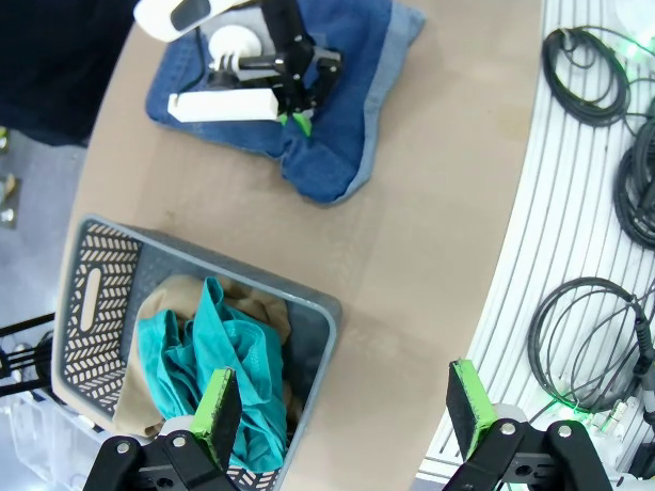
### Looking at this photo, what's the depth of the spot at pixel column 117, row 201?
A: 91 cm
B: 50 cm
B

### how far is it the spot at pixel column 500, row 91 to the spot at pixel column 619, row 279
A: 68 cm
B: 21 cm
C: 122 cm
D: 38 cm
D

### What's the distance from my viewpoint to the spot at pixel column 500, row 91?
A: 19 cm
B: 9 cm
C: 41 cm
C

